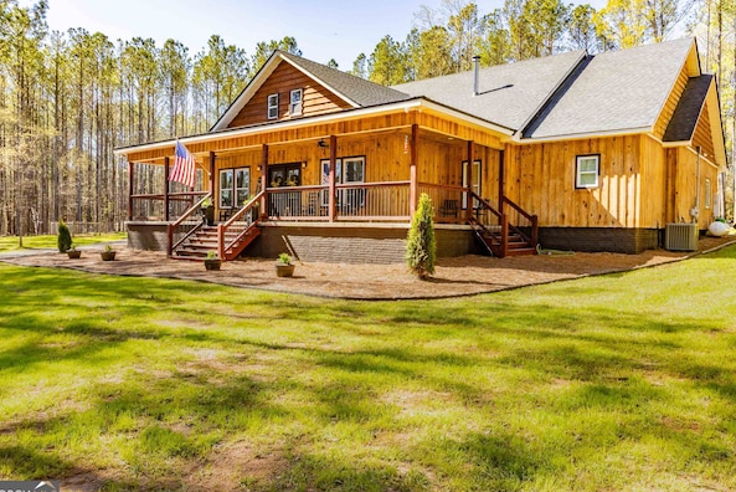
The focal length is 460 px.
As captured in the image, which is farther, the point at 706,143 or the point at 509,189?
the point at 706,143

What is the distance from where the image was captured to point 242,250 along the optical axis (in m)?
13.9

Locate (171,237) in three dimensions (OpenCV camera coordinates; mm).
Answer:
(-6248, -262, 14926)

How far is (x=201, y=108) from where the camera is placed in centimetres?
4490

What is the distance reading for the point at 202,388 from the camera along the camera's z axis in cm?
363

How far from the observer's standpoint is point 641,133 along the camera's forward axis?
13.2m

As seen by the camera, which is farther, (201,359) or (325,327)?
(325,327)

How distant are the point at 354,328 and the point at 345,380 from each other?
1.72m

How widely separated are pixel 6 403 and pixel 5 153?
962 inches

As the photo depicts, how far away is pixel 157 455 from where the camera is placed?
8.68 ft

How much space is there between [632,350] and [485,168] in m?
12.3

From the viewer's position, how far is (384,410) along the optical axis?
317cm

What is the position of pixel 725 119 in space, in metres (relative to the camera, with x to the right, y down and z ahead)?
(26.54, -9.36, 33.81)

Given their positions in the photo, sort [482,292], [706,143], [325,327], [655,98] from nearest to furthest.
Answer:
[325,327]
[482,292]
[655,98]
[706,143]

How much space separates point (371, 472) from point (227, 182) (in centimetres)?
1916

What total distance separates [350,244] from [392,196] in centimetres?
307

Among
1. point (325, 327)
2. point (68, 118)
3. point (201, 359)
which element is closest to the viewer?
point (201, 359)

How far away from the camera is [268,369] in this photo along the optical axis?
404cm

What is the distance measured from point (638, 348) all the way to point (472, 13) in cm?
3470

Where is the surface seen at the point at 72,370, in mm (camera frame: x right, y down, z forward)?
(-2521, 1064, 4026)

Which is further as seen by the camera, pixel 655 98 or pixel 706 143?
pixel 706 143

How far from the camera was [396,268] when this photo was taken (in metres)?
10.7

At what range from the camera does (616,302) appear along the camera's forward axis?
6.69 metres
